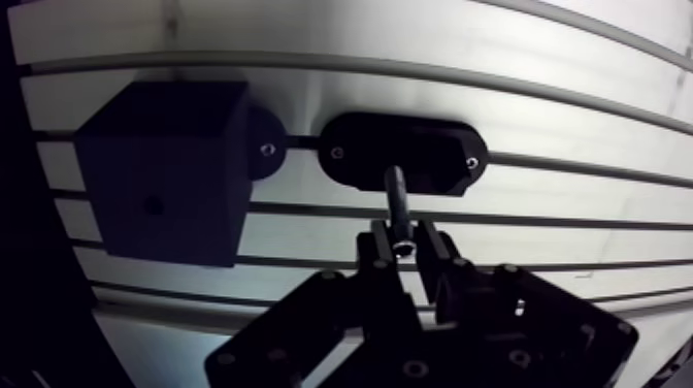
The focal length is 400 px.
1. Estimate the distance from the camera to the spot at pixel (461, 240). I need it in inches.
11.1 in
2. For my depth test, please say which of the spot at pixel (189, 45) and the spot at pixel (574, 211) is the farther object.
The spot at pixel (574, 211)
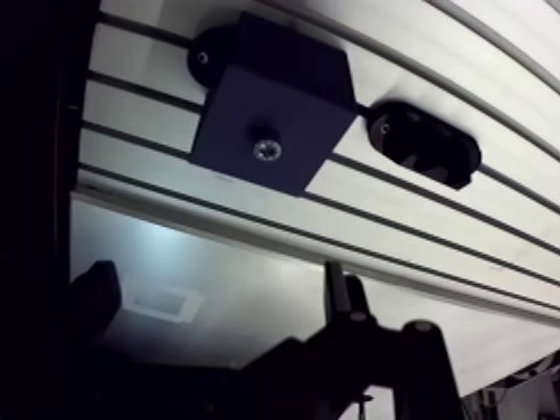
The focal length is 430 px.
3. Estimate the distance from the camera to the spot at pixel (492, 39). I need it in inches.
10.0 in
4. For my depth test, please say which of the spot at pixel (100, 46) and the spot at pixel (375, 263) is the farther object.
The spot at pixel (375, 263)
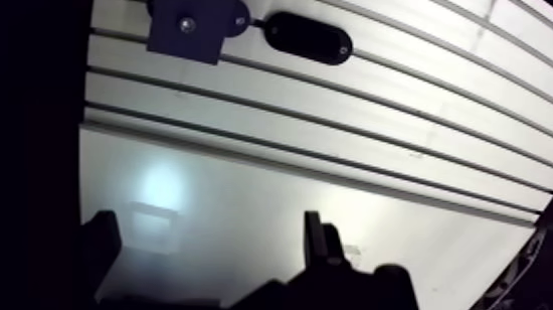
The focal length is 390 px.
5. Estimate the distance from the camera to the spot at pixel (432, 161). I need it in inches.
21.0 in
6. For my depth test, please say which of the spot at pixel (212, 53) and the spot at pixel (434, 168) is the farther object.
The spot at pixel (434, 168)
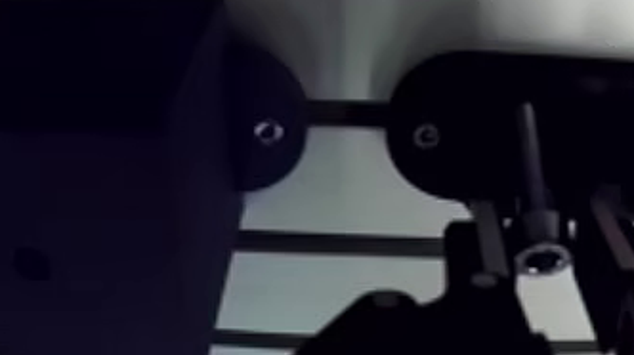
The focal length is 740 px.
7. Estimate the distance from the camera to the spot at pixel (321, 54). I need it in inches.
8.0 in
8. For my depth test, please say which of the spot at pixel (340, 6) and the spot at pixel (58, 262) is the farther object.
The spot at pixel (340, 6)
